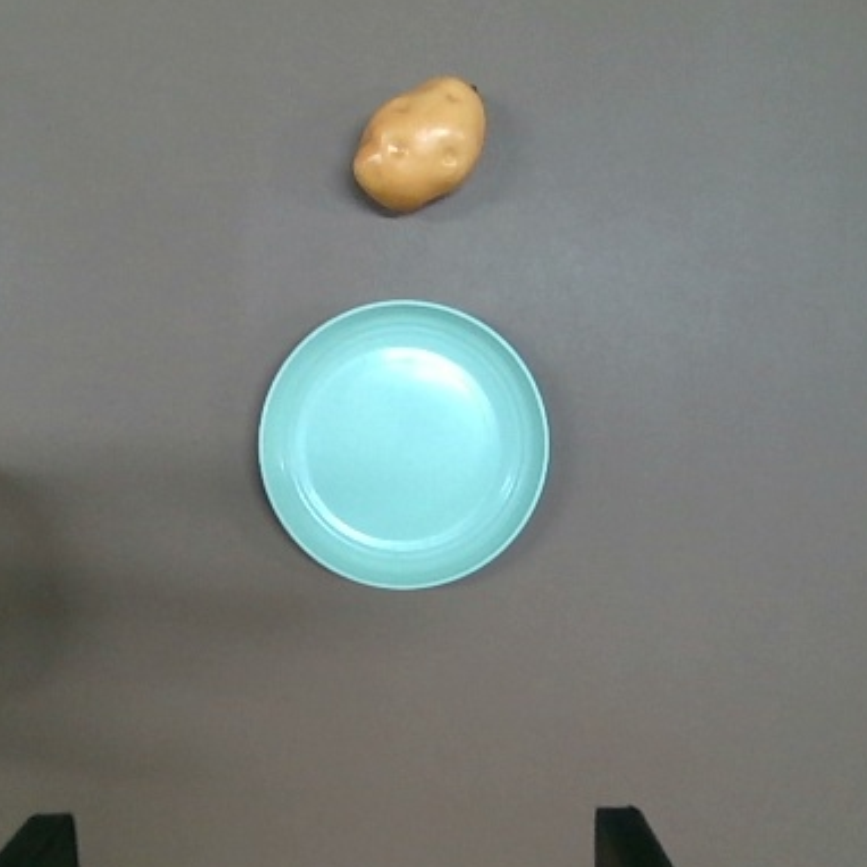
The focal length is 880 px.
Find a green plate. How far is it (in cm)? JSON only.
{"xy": [407, 441], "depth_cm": 61.5}
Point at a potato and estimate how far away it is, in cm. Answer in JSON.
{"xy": [418, 146], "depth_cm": 54.1}
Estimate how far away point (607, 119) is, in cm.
59.1
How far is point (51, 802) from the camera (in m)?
0.663
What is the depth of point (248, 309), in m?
0.608
